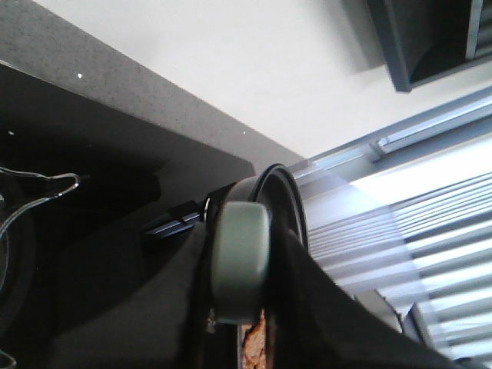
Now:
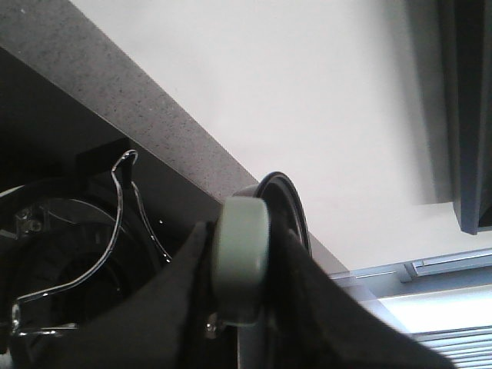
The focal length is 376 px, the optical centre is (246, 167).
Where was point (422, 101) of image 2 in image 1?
out of view
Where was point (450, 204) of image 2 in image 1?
[383, 67]
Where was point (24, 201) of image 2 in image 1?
out of view
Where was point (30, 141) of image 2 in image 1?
out of view
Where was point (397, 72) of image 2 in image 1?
out of view
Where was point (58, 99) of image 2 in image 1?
out of view
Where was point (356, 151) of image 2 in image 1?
[264, 23]
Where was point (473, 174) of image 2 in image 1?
[387, 21]
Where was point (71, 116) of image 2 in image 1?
out of view
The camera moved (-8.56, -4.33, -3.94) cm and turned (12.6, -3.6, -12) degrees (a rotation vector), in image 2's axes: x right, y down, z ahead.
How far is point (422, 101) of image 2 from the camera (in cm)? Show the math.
Same point in image 1: out of view, so can't triangulate
Depth: about 49.6 cm
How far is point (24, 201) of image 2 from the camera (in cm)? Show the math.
Same point in image 1: out of view, so can't triangulate
Depth: about 24.0 cm
